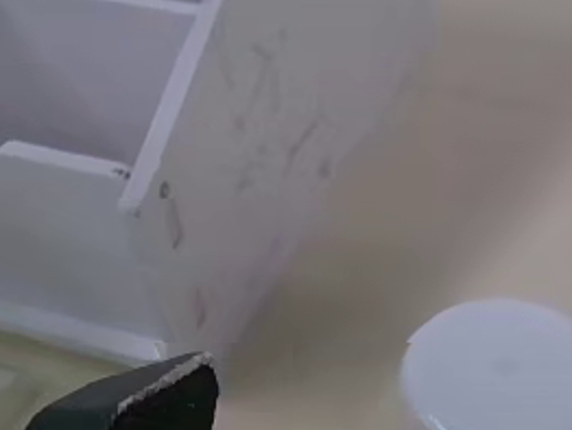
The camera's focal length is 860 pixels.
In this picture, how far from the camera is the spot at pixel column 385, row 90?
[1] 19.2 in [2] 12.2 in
[2] 12.2 in
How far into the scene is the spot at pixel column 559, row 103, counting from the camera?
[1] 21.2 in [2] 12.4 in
[2] 12.4 in
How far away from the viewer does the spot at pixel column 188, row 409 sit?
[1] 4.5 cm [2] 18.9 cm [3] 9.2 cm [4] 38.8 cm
[3] 9.2 cm
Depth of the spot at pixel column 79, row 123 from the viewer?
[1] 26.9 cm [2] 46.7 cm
[1] 26.9 cm
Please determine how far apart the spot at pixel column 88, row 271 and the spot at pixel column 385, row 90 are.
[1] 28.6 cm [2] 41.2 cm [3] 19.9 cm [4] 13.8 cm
[4] 13.8 cm
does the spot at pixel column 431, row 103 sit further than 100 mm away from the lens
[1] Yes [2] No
[1] Yes
